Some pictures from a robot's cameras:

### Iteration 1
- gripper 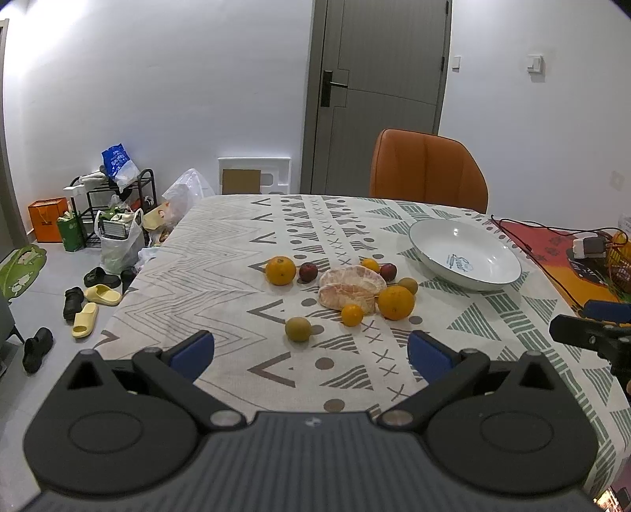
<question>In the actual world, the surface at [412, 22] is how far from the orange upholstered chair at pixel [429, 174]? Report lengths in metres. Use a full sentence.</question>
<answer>As the crow flies, the surface at [412, 22] to the orange upholstered chair at pixel [429, 174] is 1.299 m.</answer>

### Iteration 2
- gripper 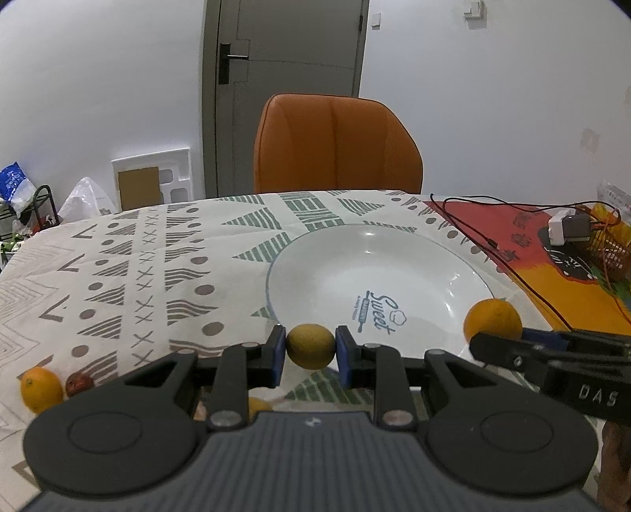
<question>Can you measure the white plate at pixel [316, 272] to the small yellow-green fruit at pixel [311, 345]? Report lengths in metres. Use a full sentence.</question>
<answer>distance from the white plate at pixel [316, 272] to the small yellow-green fruit at pixel [311, 345] is roughly 0.155 m</answer>
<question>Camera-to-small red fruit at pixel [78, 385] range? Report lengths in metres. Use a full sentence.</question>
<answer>In camera coordinates, the small red fruit at pixel [78, 385] has a depth of 0.146 m.</answer>
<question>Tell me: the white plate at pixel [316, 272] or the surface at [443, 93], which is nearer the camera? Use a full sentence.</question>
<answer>Between the white plate at pixel [316, 272] and the surface at [443, 93], the one more in the foreground is the white plate at pixel [316, 272].</answer>

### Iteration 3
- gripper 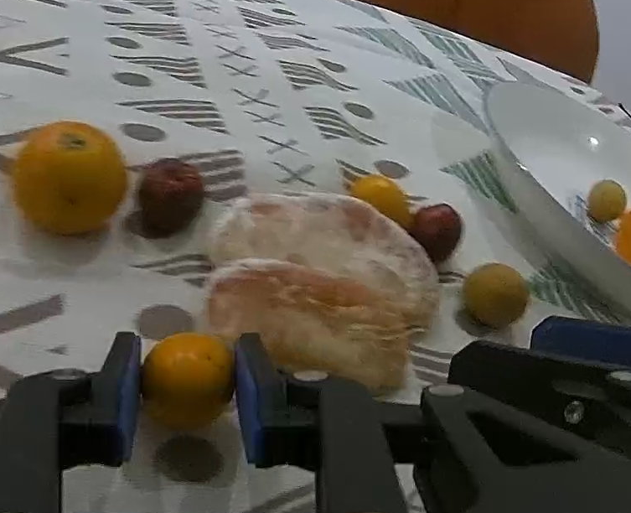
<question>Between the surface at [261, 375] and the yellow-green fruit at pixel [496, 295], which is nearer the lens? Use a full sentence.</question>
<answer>When the yellow-green fruit at pixel [496, 295] and the surface at [261, 375] are compared by distance to the camera, the closer is the surface at [261, 375].</answer>

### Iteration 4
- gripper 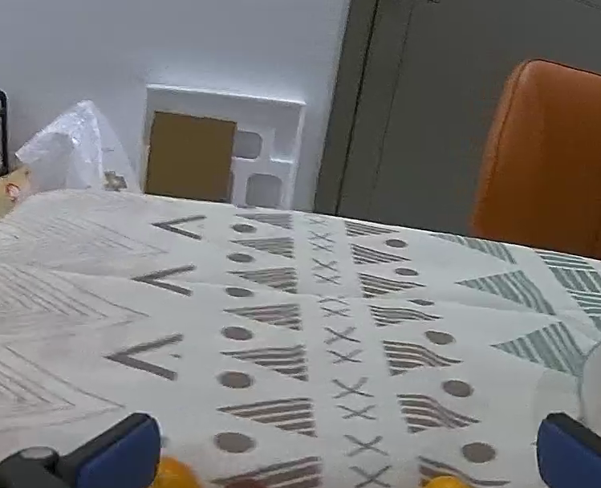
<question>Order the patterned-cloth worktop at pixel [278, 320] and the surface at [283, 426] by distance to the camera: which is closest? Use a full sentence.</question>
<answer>Of the two, the patterned-cloth worktop at pixel [278, 320] and the surface at [283, 426], the one nearest the camera is the surface at [283, 426].</answer>
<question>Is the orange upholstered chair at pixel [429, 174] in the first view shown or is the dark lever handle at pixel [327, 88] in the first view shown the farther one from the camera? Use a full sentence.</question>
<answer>Looking at the orange upholstered chair at pixel [429, 174] in the first view shown and the dark lever handle at pixel [327, 88] in the first view shown, the one further back is the dark lever handle.</answer>
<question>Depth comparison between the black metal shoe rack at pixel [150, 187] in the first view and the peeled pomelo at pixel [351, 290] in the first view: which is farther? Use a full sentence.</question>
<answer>Of the black metal shoe rack at pixel [150, 187] in the first view and the peeled pomelo at pixel [351, 290] in the first view, the one farther from the camera is the black metal shoe rack.</answer>
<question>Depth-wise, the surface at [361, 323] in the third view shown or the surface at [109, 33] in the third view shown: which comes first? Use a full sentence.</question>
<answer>Of the surface at [361, 323] in the third view shown and the surface at [109, 33] in the third view shown, the shallower in depth is the surface at [361, 323] in the third view shown.</answer>
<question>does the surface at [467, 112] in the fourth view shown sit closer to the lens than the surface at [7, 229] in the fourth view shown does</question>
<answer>No.</answer>
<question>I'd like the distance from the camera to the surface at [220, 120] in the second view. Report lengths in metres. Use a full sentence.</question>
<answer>Looking through the camera, the surface at [220, 120] in the second view is about 1.381 m away.</answer>
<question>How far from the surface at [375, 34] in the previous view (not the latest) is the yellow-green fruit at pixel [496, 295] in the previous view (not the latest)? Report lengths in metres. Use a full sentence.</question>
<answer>The distance from the yellow-green fruit at pixel [496, 295] in the previous view (not the latest) to the surface at [375, 34] in the previous view (not the latest) is 0.281 m.</answer>
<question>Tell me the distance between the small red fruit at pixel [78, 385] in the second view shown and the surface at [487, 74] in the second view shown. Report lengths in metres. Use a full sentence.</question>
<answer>The distance separating the small red fruit at pixel [78, 385] in the second view shown and the surface at [487, 74] in the second view shown is roughly 1.204 m.</answer>
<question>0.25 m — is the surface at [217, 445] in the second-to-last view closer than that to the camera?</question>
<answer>Yes.</answer>
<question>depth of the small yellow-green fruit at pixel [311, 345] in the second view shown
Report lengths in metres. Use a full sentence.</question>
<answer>Measured from the camera, the small yellow-green fruit at pixel [311, 345] in the second view shown is 0.129 m away.</answer>
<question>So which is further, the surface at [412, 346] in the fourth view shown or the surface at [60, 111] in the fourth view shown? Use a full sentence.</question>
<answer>Given the surface at [412, 346] in the fourth view shown and the surface at [60, 111] in the fourth view shown, the farther one from the lens is the surface at [60, 111] in the fourth view shown.</answer>
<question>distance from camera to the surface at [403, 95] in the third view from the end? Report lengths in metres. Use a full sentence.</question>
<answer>As far as I can tell, the surface at [403, 95] in the third view from the end is 1.179 m from the camera.</answer>
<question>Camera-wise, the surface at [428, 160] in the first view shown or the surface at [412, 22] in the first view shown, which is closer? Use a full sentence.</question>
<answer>The nearer to the camera, of the surface at [428, 160] in the first view shown and the surface at [412, 22] in the first view shown, is the surface at [428, 160] in the first view shown.</answer>
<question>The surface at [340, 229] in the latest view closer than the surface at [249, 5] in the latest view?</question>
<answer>Yes.</answer>
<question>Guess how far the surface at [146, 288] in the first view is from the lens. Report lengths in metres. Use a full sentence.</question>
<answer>Along the camera's viewing axis, the surface at [146, 288] in the first view is 0.340 m out.</answer>
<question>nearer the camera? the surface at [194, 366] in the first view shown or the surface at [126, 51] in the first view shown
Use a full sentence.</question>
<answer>Of the surface at [126, 51] in the first view shown and the surface at [194, 366] in the first view shown, the one nearer the lens is the surface at [194, 366] in the first view shown.</answer>
